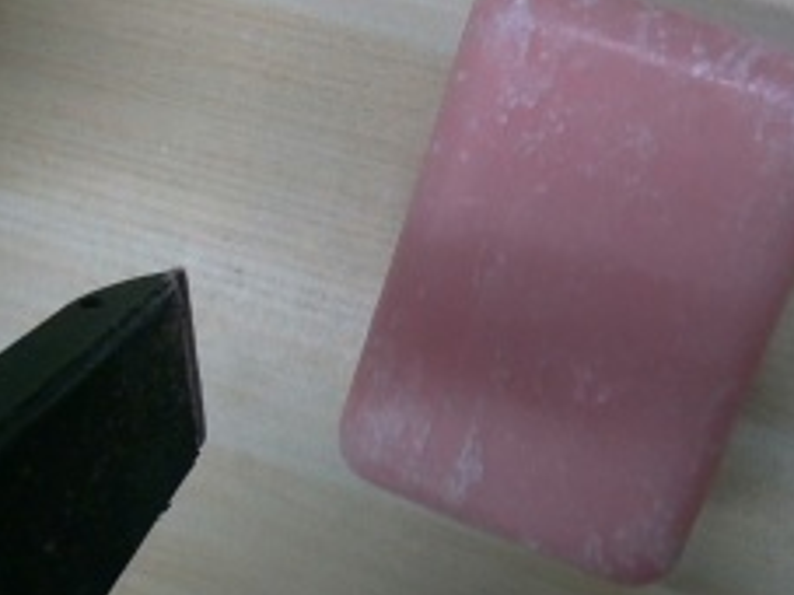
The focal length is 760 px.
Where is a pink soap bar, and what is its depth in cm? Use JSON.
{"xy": [641, 134], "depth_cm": 9.6}
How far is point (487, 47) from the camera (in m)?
0.099
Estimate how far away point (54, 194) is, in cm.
14.7
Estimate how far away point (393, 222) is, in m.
0.134
